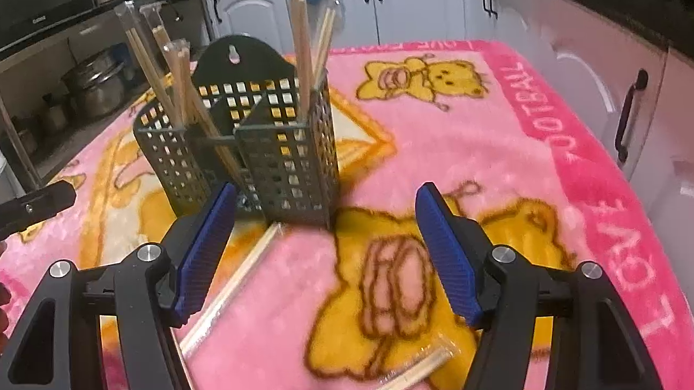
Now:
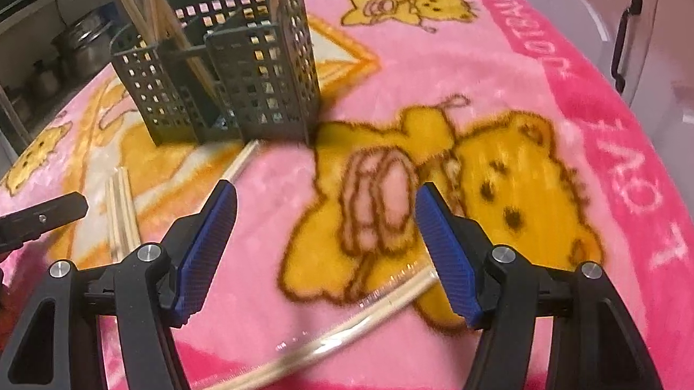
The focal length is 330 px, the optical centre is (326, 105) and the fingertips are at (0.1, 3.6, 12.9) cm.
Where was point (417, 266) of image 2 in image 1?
[430, 349]
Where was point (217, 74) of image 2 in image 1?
[245, 163]
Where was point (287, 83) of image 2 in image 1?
[313, 176]
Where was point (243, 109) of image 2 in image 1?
[267, 194]
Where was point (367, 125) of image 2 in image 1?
[385, 212]
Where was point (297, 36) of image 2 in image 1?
[323, 132]
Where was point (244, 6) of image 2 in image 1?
[269, 92]
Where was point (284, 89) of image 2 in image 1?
[310, 182]
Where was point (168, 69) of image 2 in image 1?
[193, 152]
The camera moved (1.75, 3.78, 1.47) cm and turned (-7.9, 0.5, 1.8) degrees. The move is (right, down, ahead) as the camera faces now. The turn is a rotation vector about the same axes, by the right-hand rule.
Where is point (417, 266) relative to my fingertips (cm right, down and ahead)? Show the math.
In image 1: (430, 349)
Lens distortion: too large to triangulate
Depth by eye ≈ 16.6 cm
Right of the camera ≈ 5.2 cm
Down from the camera ≈ 9.2 cm
Offset = (right, down, depth) - fingertips = (5.2, 9.2, 16.6) - (0.1, 3.6, 12.9) = (5.1, 5.6, 3.7) cm
If I closed now, would that point be between the fingertips? no
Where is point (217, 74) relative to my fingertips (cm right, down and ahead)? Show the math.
In image 1: (245, 163)
Lens distortion: too large to triangulate
Depth by eye ≈ 24.7 cm
Right of the camera ≈ -8.4 cm
Down from the camera ≈ -2.5 cm
Offset = (right, down, depth) - fingertips = (-8.4, -2.5, 24.7) - (0.1, 3.6, 12.9) = (-8.5, -6.1, 11.8) cm
If I closed now, would that point be between the fingertips? no
